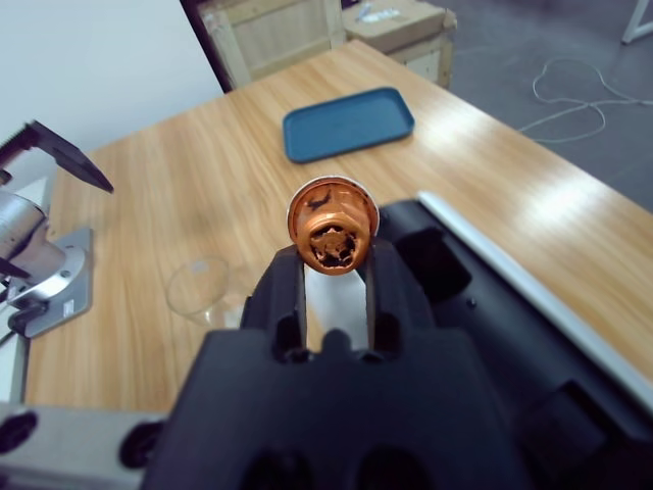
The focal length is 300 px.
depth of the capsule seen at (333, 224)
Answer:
Around 10.4 centimeters.
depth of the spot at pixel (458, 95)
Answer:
Around 190.2 centimeters.
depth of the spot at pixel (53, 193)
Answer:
Around 64.9 centimeters.
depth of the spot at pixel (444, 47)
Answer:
Around 118.3 centimeters.
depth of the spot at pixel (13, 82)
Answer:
Around 60.2 centimeters.
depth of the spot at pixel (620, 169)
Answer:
Around 134.3 centimeters.
